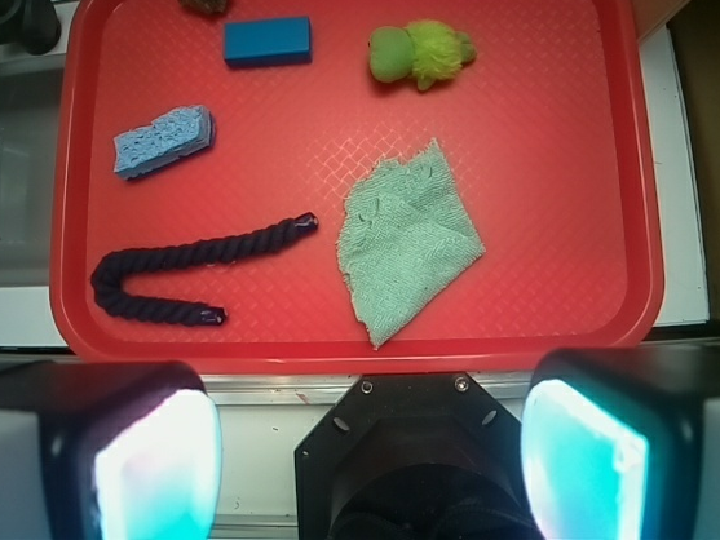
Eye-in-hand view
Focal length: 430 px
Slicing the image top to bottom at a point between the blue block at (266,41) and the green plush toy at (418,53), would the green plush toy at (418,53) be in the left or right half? right
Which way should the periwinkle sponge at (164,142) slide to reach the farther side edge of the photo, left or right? right
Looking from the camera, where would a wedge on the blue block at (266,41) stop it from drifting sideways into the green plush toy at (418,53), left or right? right
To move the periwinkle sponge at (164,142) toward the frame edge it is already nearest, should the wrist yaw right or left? right
